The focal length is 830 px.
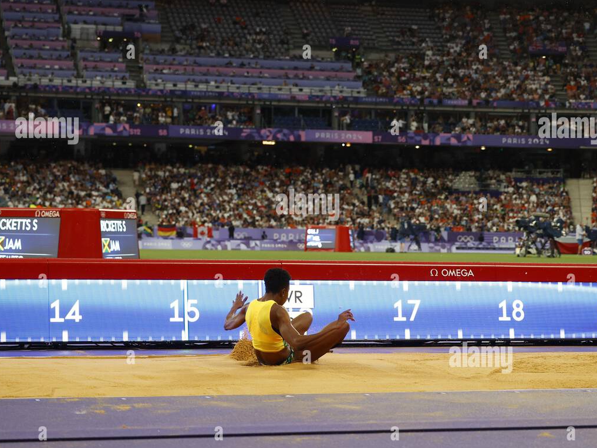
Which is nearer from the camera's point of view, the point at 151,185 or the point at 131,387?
the point at 131,387

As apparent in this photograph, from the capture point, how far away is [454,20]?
67601mm

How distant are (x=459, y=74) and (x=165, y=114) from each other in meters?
22.4

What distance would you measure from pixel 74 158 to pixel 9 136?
4378mm

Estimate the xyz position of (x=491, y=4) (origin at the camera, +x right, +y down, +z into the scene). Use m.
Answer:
(16.17, -18.33, 69.39)

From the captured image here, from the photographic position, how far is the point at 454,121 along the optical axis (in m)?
61.5

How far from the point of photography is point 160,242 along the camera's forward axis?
1836 inches

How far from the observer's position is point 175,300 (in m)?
12.4

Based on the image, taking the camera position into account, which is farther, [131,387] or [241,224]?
[241,224]

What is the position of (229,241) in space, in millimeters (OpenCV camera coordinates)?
(-3907, 970, 47195)

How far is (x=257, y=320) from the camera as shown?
998 centimetres

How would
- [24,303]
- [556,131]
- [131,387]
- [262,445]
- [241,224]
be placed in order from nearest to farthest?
[262,445]
[131,387]
[24,303]
[241,224]
[556,131]

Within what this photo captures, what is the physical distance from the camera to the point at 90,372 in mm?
9877

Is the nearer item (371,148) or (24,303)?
(24,303)

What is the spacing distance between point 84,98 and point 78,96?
48 centimetres

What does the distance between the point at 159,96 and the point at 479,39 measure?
2622cm

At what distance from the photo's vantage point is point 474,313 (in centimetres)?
1279

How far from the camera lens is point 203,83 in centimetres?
5802

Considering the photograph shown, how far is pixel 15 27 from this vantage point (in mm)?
58398

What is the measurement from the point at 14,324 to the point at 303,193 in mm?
44036

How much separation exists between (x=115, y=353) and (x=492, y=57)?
57.9 meters

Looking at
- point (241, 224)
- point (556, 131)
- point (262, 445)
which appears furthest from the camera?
point (556, 131)

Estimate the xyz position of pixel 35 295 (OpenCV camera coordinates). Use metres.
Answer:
(-3.80, 1.03, 12.00)
